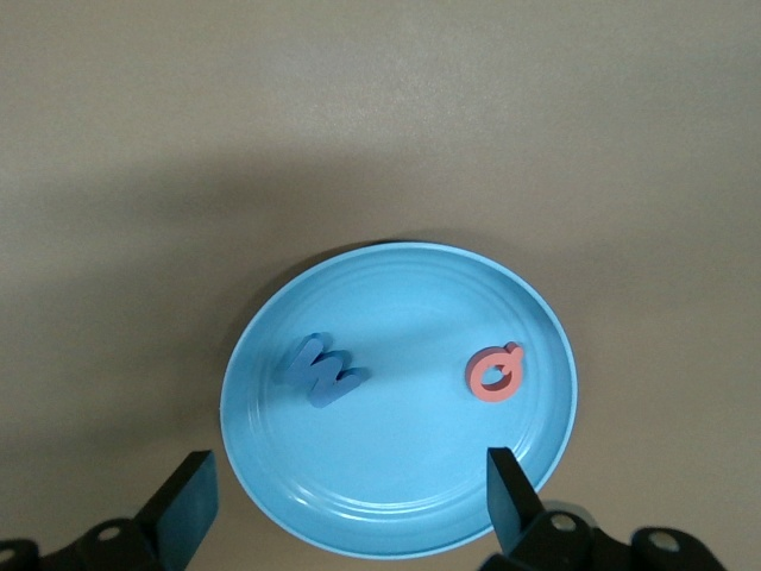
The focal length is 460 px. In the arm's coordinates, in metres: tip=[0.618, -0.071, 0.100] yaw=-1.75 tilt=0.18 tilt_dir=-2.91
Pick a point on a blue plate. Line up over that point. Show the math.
Blue plate: pixel (404, 476)
Where the gripper would land: (349, 343)
Gap right in the image ≈ 0.033 m
Gap up in the image ≈ -0.092 m
Image right, in the arm's axes = (cos(yaw), sin(yaw)) = (cos(-1.75), sin(-1.75)) = (-0.178, -0.984)
Image up, in the arm's axes = (-sin(yaw), cos(yaw)) = (0.984, -0.178)
Move = gap right * image right + gap up * image up = 0.033 * (-0.178, -0.984) + (-0.092) * (0.984, -0.178) = (-0.096, -0.016) m
Target = tip + move = (0.618, -0.071) + (-0.096, -0.016) = (0.522, -0.087) m
Distance to move = sqrt((-0.096)^2 + (-0.016)^2) = 0.097 m
Lined up already (within 0.02 m)? 0.097 >= 0.02, so no
